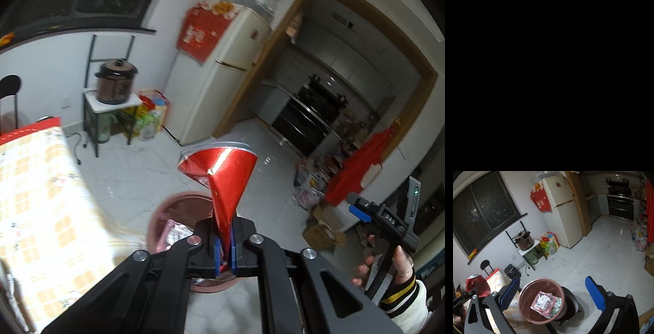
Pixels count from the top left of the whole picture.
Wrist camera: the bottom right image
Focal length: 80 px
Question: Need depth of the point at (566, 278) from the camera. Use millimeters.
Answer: 1153 millimeters

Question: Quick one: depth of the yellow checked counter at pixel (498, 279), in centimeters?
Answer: 49.6 centimeters

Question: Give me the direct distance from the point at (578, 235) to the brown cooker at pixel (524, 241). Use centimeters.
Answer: 104.5 centimeters

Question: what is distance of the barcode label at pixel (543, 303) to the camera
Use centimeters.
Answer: 39.4 centimeters

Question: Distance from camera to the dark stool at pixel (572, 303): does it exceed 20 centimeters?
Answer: yep

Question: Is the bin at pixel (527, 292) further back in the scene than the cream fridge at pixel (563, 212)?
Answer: nope

